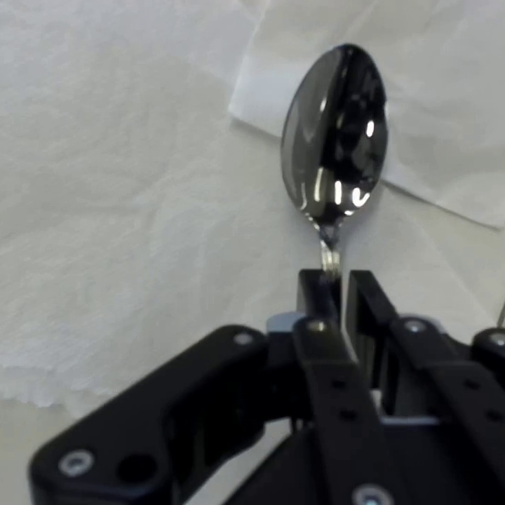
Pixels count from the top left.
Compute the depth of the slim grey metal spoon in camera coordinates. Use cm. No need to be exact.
16cm

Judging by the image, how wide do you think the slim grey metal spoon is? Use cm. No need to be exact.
3cm

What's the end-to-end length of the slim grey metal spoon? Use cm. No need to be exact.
6cm

